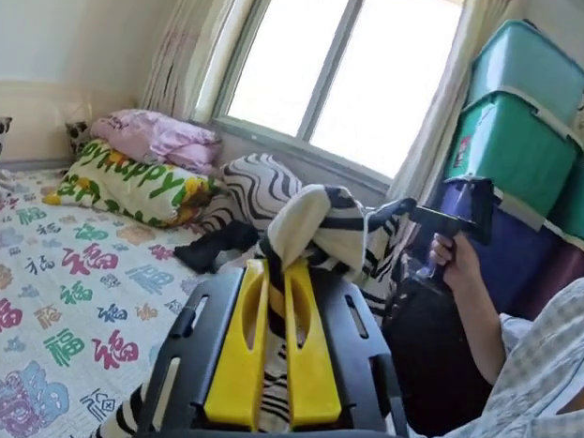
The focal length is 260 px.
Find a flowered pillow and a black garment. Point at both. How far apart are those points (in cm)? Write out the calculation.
Flowered pillow: pixel (160, 195), depth: about 117.9 cm
Black garment: pixel (202, 254), depth: about 104.1 cm
Offset in the image plane: about 37.7 cm
Depth offset = 117.9 - 104.1 = 13.8 cm
Straight-line distance = sqrt(offset in the image plane^2 + depth offset^2) = sqrt(37.7^2 + 13.8^2) = 40.1 cm
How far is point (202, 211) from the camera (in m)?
1.44
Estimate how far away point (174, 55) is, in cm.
151.2
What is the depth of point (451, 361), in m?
0.68
